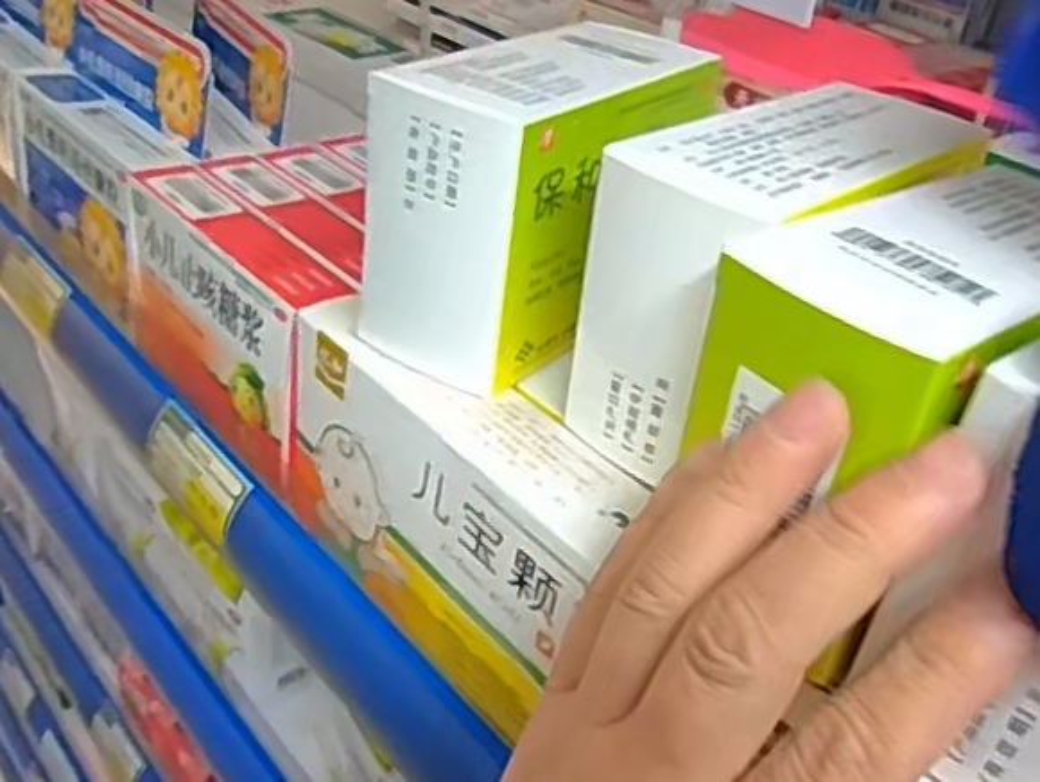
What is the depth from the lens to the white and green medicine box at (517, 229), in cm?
34.9
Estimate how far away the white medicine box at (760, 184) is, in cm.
30.8
